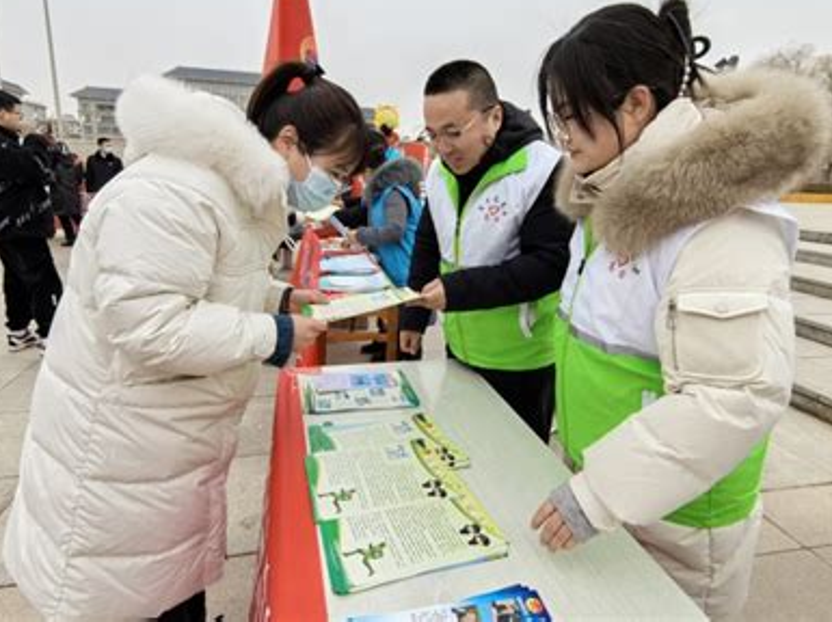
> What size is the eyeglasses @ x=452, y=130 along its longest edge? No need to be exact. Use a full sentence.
The true length of the eyeglasses @ x=452, y=130, not its pixel size, is 17 centimeters.
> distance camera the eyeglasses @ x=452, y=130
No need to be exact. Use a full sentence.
Seen from the camera, the eyeglasses @ x=452, y=130 lies at a depth of 137 centimeters.
